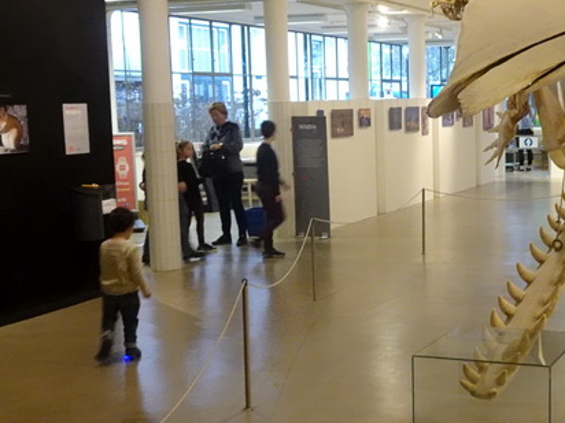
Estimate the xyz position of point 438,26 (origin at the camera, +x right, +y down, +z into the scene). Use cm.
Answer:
(362, -431, 2256)

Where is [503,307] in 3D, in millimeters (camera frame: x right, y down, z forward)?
(795, 346, 3438)

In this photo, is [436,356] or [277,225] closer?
[436,356]

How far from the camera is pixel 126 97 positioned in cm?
2243

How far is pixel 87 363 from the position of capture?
7.94m

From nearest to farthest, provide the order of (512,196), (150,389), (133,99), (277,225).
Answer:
1. (150,389)
2. (277,225)
3. (512,196)
4. (133,99)

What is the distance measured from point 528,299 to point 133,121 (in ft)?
66.9

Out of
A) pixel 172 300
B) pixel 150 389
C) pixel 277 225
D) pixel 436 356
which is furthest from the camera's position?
pixel 277 225

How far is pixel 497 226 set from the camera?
14521 millimetres

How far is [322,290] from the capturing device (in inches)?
403

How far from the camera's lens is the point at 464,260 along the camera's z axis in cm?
1163

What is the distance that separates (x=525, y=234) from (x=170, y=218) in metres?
5.02

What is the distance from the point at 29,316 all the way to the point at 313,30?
800 inches

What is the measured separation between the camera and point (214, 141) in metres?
13.0

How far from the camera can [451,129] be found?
20194 mm

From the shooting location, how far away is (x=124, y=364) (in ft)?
25.6

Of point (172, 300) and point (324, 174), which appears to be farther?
point (324, 174)

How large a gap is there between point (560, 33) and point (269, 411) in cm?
357

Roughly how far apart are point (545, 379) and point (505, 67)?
44.0 inches

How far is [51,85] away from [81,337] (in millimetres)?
2663

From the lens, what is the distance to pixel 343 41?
3194 centimetres

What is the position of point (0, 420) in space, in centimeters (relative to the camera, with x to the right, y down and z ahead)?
(-178, 135, 661)

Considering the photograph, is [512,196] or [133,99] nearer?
[512,196]
